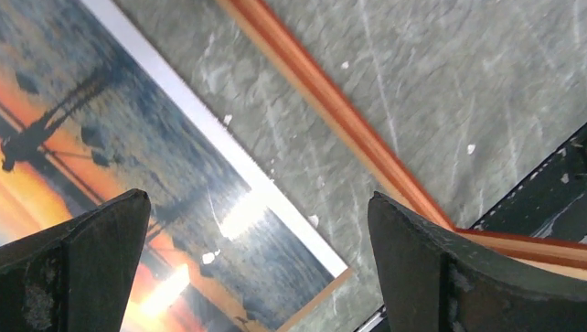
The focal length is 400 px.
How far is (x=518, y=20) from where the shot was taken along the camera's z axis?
1.246 ft

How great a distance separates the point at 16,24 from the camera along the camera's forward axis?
0.864 feet

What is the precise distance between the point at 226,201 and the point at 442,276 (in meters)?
0.270

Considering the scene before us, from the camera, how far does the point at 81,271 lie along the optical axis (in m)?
0.096

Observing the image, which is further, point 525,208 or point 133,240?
point 525,208

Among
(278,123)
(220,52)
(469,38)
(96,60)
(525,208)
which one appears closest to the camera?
(96,60)

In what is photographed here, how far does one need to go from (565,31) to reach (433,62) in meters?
0.149

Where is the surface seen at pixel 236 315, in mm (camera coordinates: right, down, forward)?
(-54, 141, 373)

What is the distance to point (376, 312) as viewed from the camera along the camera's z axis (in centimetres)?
42.2

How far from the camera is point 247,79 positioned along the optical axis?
1.060ft

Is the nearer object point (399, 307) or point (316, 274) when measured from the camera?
point (399, 307)

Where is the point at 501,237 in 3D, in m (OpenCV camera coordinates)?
(0.206, 0.071, 0.404)

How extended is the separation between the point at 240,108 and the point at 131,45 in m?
0.097

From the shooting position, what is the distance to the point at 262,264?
367mm

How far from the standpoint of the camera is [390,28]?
34.6cm

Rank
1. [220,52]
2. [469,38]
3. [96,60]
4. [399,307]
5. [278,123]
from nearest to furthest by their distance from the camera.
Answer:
[399,307] → [96,60] → [220,52] → [278,123] → [469,38]

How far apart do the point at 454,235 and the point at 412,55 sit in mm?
290

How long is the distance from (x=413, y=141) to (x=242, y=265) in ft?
0.651

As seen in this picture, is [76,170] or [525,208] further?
[525,208]

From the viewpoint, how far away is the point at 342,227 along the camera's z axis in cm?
38.4

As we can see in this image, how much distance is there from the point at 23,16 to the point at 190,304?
26.7 centimetres

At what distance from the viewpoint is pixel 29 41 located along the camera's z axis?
26.8 cm

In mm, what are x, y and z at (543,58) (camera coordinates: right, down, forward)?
(248, -106, 399)
